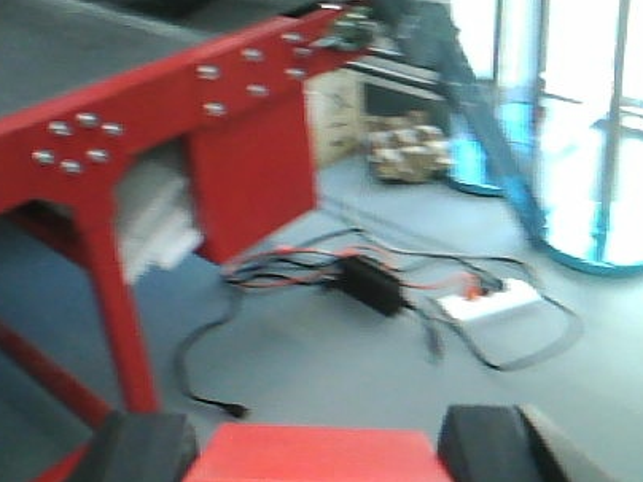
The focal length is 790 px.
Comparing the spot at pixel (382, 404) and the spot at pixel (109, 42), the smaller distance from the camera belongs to the spot at pixel (109, 42).
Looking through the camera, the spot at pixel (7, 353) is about 1.58 meters away.
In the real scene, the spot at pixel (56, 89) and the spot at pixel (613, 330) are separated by 1.22 meters, point to point.
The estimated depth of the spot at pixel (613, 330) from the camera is 1.67 meters.
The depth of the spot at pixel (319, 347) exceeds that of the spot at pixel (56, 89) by 0.67 meters.
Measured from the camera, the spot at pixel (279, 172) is 1.31 meters away.
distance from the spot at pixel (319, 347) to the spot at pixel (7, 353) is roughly 0.64 meters
